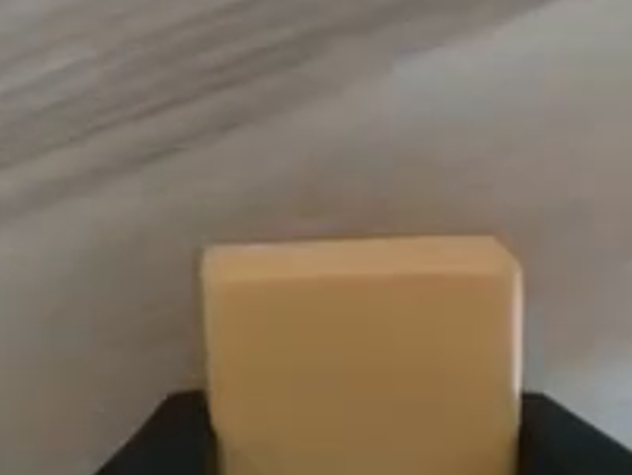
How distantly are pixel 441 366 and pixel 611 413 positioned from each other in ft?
0.14

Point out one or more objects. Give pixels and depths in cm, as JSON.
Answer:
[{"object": "small orange block", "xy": [360, 338], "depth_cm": 9.6}]

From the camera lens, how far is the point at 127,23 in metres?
0.11

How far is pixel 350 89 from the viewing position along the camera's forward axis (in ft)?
0.39

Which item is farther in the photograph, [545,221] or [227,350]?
[545,221]

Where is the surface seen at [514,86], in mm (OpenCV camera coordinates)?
(23, -17, 121)

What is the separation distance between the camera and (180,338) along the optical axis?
122 mm

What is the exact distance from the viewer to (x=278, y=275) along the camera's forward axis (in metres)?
0.10

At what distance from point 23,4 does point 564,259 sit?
0.230 ft

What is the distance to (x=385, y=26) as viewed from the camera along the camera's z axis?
0.387 feet

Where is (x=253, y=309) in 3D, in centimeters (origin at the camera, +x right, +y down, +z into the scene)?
(-0.6, 0.7, 9.5)

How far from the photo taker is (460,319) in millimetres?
96

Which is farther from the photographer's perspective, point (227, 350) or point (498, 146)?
point (498, 146)

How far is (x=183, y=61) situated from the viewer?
0.380ft

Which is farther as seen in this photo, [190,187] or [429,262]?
[190,187]

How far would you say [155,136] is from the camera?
0.12m

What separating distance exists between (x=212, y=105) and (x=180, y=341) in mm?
28
